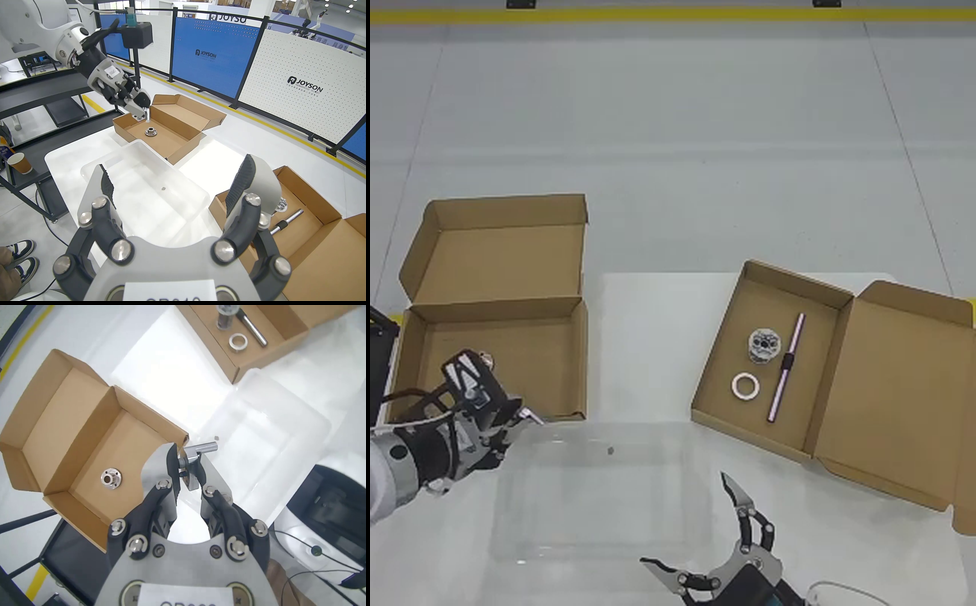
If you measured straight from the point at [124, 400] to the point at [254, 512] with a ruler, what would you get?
42.6 cm
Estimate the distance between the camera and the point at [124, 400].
32.5 cm
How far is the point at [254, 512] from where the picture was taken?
33.7 cm
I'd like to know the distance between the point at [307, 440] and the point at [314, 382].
15.6 cm
